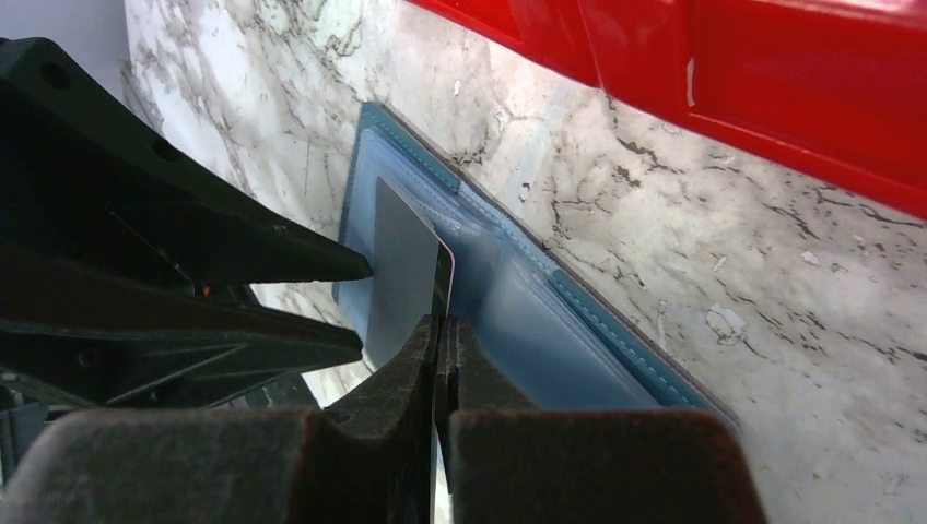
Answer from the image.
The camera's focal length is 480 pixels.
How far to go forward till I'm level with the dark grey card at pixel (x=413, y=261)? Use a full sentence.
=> Along the tool axis, the dark grey card at pixel (x=413, y=261) sits beyond the tool tip by 0.03 m.
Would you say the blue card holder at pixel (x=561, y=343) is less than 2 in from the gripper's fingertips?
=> Yes
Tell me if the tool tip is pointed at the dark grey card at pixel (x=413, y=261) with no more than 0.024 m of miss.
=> Yes
